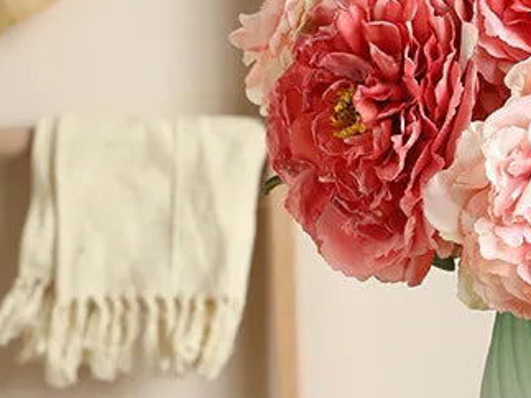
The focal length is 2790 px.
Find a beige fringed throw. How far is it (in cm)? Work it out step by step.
Location: (135, 245)
Edges: (46, 374), (221, 117)
Apparent size = √((221 - 46)² + (374 - 117)²) = 311 px
Real size ≈ 25.2 cm
Depth = focal length × real size / apparent size = 2790 × 25.2 / 311 = 226.1 cm
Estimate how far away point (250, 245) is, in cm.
227.6
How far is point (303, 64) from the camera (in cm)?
139.2
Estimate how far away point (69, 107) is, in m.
2.35
